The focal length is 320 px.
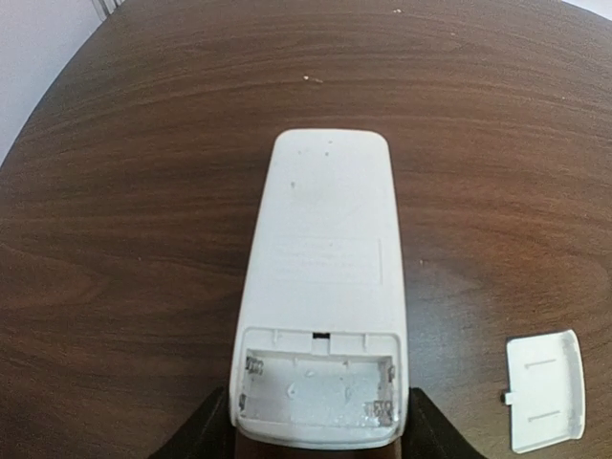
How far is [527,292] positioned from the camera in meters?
0.124

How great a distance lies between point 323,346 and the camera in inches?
3.68

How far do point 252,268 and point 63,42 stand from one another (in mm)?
458

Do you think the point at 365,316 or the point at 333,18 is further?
the point at 333,18

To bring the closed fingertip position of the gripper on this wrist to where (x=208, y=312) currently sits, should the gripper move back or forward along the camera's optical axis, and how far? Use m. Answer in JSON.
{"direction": "forward", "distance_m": 0.035}

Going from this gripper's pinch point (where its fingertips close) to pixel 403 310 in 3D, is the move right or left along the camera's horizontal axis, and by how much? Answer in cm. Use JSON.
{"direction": "right", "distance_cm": 2.7}

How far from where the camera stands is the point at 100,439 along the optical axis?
10.2cm

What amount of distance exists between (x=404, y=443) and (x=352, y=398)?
0.024 metres

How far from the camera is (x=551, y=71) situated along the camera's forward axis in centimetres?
20.2

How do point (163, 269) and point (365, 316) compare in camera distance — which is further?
point (163, 269)

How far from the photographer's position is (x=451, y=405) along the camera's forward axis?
0.348 feet

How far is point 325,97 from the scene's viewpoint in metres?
0.183

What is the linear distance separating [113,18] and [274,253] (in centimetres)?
43.3

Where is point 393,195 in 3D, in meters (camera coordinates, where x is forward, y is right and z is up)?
(0.123, 0.031, 0.017)

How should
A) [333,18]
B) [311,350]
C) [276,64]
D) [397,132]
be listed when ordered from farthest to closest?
[333,18] > [276,64] > [397,132] > [311,350]

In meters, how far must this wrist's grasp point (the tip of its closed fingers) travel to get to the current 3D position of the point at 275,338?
0.026

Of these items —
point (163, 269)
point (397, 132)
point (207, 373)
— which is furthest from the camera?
point (397, 132)

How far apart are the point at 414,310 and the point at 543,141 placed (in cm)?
14.6

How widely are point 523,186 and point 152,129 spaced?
0.224 metres

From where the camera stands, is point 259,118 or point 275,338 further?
point 259,118

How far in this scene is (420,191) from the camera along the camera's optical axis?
149 millimetres

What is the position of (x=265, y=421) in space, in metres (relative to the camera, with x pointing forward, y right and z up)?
(0.082, -0.014, -0.052)

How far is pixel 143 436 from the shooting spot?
0.104m

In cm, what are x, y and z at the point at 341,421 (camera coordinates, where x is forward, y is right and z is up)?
(8.3, 0.8, -5.3)

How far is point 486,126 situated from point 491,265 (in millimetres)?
92

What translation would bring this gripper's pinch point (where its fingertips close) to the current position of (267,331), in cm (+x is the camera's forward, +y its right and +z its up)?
(0.3, -1.6, 2.5)

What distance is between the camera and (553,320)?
0.116m
